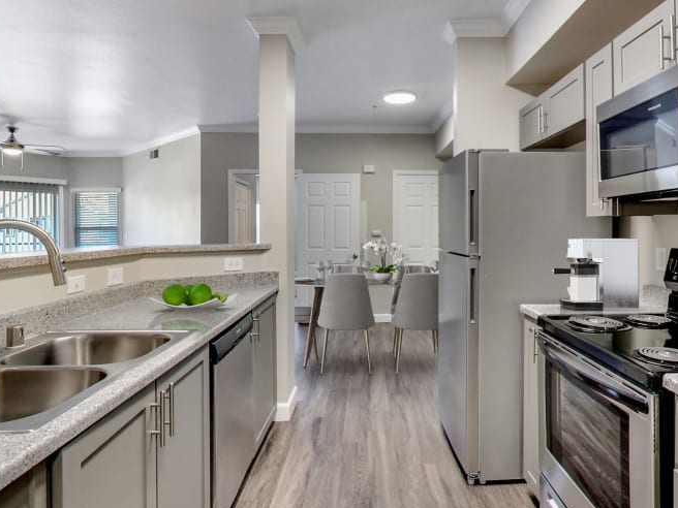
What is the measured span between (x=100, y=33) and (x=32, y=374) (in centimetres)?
300

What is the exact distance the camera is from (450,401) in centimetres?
267

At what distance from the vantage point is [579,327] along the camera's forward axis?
1.68 metres

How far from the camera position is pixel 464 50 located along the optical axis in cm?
303

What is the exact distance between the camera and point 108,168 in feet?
28.6

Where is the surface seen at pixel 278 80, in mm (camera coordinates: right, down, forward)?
(-382, -1140, 3166)

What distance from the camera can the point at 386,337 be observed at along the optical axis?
5577 mm

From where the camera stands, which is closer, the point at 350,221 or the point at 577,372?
the point at 577,372

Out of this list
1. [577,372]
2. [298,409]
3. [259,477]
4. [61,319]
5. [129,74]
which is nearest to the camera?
[577,372]

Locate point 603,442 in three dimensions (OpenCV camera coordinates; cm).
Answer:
(80, 57, 142)

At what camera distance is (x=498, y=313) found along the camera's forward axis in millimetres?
2275

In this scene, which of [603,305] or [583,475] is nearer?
[583,475]

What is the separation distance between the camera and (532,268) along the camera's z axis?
225 cm

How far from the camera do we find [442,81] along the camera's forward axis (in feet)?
14.3

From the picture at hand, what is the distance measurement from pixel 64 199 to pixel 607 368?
9260 mm

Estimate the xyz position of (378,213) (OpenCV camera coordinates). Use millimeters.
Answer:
(561, -559, 6512)

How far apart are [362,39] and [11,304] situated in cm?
270

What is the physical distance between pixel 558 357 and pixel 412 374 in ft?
8.22

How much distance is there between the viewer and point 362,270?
6.13 metres

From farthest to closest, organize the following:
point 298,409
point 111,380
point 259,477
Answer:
point 298,409 > point 259,477 > point 111,380

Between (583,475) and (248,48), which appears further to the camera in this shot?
(248,48)

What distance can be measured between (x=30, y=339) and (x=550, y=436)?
1.88 meters

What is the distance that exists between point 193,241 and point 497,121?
16.9 feet
